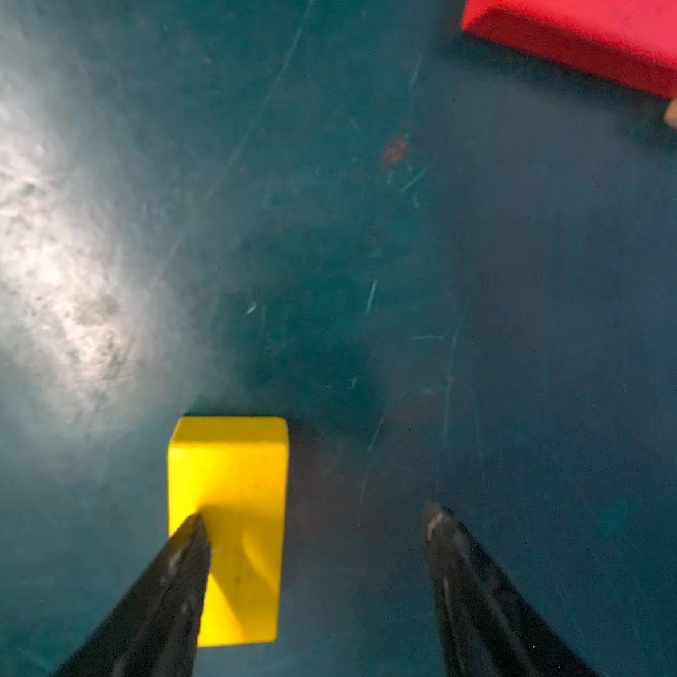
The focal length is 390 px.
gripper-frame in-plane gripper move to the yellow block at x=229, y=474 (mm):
left by 24; up by 17
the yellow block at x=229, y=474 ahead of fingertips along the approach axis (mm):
8
